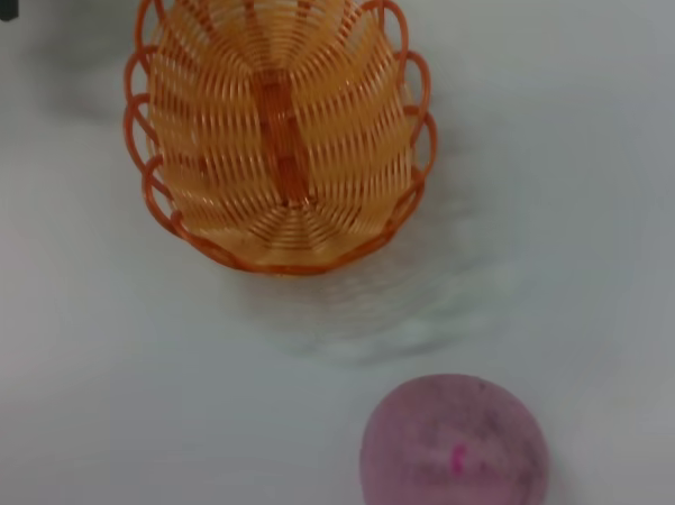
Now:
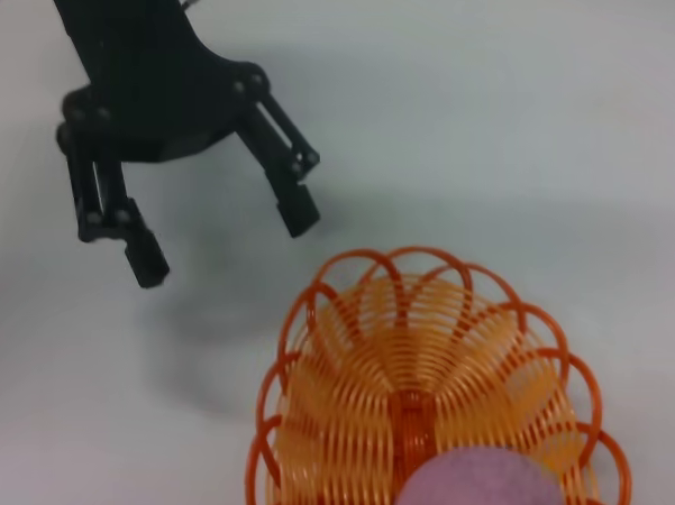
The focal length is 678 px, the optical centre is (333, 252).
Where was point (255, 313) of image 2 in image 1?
[123, 38]
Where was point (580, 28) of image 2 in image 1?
out of view
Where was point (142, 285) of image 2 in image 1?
[2, 18]
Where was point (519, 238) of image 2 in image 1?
out of view
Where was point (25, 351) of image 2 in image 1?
out of view
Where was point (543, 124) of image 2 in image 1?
out of view
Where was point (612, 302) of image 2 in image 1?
out of view
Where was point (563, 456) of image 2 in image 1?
[390, 85]
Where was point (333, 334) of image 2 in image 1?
[188, 32]
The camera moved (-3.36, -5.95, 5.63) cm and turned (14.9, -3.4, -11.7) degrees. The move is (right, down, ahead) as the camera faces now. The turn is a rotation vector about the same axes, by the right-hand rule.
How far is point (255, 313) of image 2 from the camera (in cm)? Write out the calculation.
In image 1: (123, 38)
Lens distortion: small
Corrected for the turn = (123, 38) rotated by (-14.9, 3.4, 11.7) degrees = (203, 190)
Parallax in y = 190 - 313 = -123 px
Pixels from centre = 190 - 252 = -62 px
Depth = (focal length * move down - pixels from centre * move ahead) / parallax = (678 * (-5.95) - (-62) * 5.63) / (-123) = (-4034.1 - (-349.06)) / (-123) = -3685.04 / (-123) = 30.0 cm
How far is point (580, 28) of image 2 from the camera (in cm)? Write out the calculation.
In image 1: out of view, so can't triangulate
Estimated depth: about 47.5 cm
